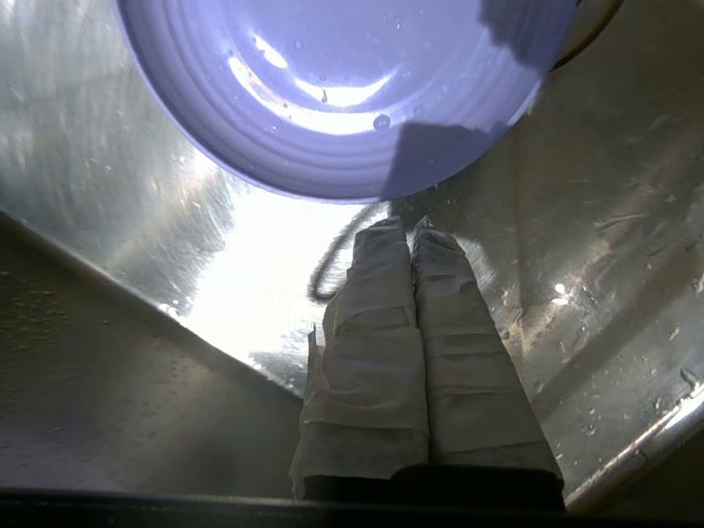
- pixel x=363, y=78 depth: 22.7cm
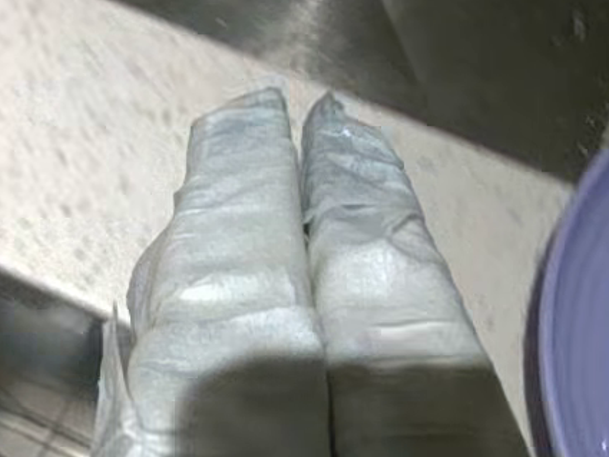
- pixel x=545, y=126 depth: 55.3cm
